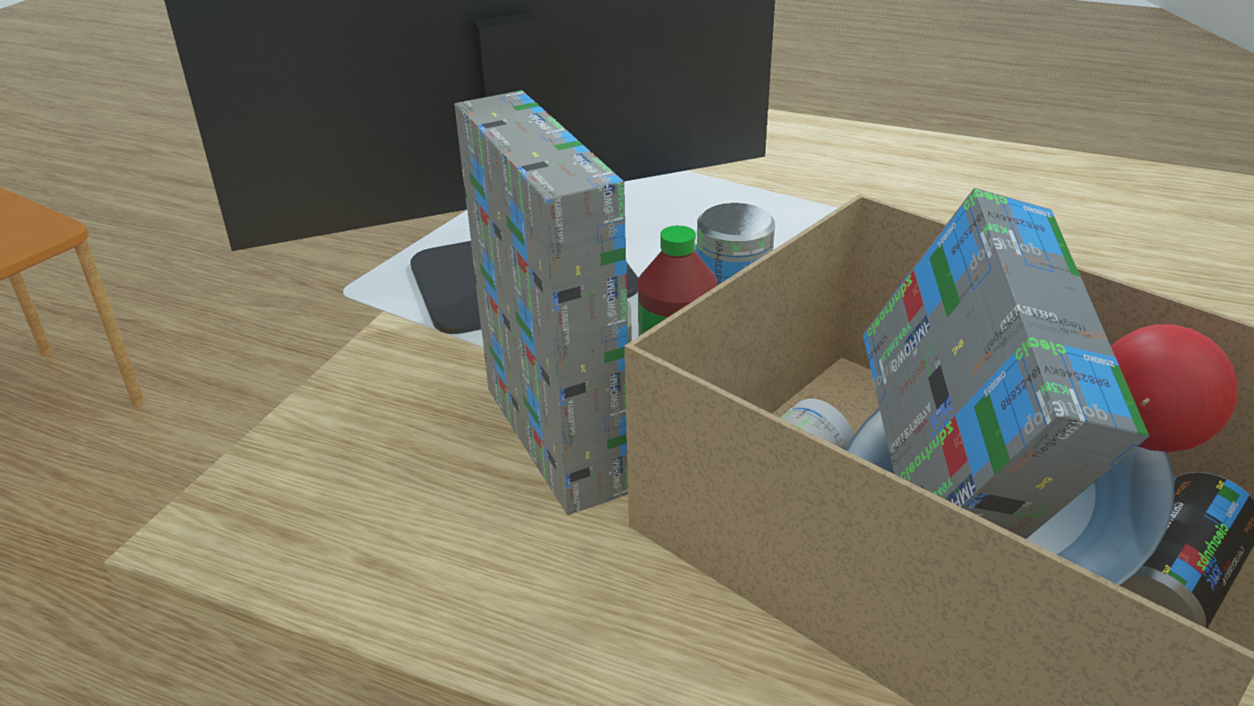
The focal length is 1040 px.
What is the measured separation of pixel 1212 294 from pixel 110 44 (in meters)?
4.701

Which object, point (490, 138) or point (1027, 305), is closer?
point (1027, 305)

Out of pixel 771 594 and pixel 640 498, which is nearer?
pixel 771 594

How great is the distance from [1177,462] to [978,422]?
260mm

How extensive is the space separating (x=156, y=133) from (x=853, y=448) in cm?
359.0

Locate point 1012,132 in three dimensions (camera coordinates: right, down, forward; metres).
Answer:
(1.339, -0.767, 3.611)

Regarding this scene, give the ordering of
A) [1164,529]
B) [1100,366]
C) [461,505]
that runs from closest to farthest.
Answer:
[1100,366] → [1164,529] → [461,505]

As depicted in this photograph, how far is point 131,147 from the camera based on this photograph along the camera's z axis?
11.948 ft

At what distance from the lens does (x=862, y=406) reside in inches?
36.14

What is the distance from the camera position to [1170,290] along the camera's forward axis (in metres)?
1.072

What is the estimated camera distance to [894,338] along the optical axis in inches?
29.90

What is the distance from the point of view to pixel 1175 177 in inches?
50.61

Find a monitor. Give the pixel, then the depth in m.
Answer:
(392, 80), 0.950 m

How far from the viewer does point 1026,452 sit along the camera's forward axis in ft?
1.960

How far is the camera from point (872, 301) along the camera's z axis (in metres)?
0.925

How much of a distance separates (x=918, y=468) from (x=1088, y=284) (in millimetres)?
216

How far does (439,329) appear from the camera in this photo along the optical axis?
40.50 inches

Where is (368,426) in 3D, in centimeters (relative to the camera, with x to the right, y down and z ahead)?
(-22.7, 6.5, 91.3)
